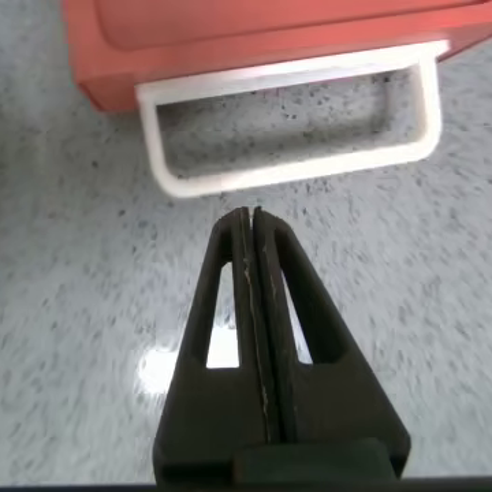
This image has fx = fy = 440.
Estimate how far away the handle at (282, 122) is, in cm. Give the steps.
True size ≈ 14.8 cm
Opposite edges: (146, 143), (438, 99)
Size in pixels = √((438 − 146)² + (143 − 99)²) = 295 px
Distance = focal length × true size / size in pixels = 440 × 14.8 / 295 = 22.1 cm
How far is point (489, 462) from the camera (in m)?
0.297
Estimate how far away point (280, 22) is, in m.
0.180
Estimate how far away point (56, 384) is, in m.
0.261
